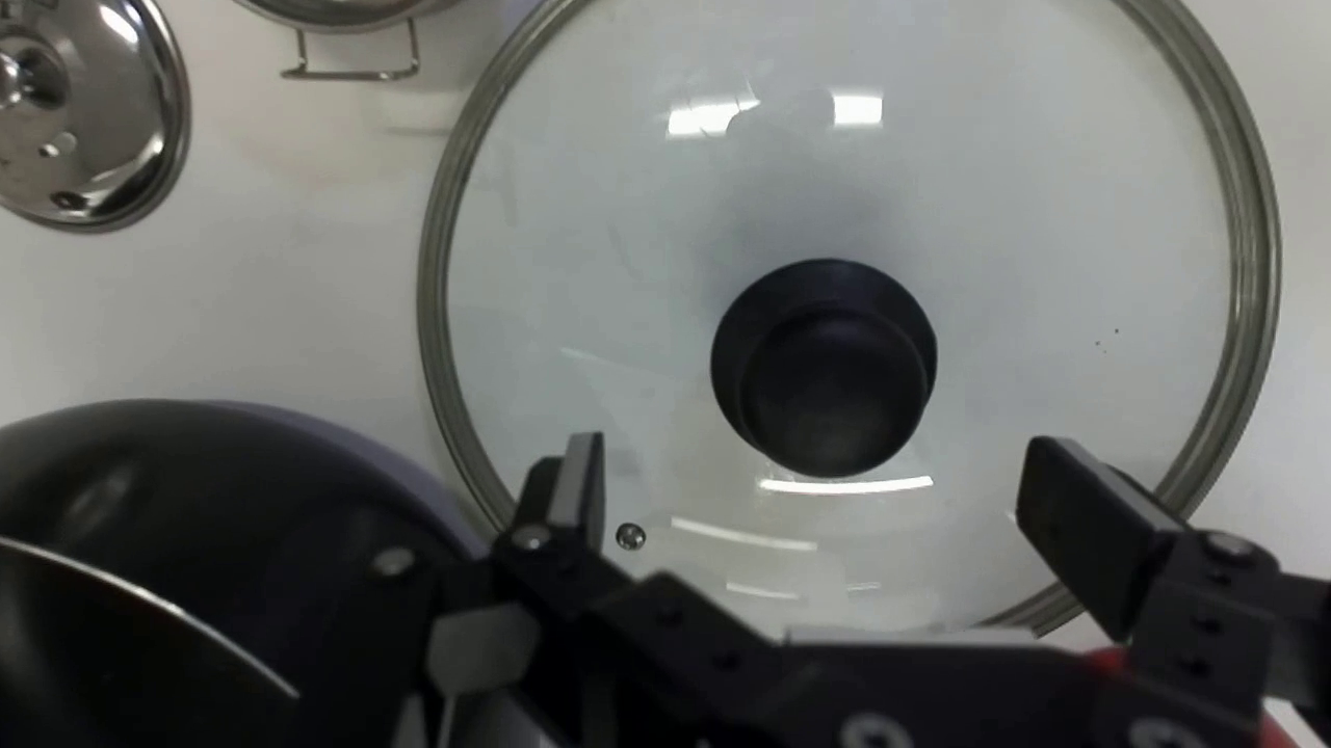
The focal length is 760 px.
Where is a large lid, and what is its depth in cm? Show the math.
Position in the image: (853, 240)
Edge pixels: (421, 316), (1274, 316)
Span in pixels = 1274 - 421 = 853 px
True span ≈ 26.8 cm
Distance = focal length * true span / span in pixels = 760 * 26.8 / 853 = 23.9 cm
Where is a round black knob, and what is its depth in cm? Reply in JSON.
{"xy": [825, 346], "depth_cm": 19.3}
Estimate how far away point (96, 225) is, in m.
0.26
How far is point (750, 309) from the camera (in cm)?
22.8
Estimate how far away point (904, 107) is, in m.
0.23
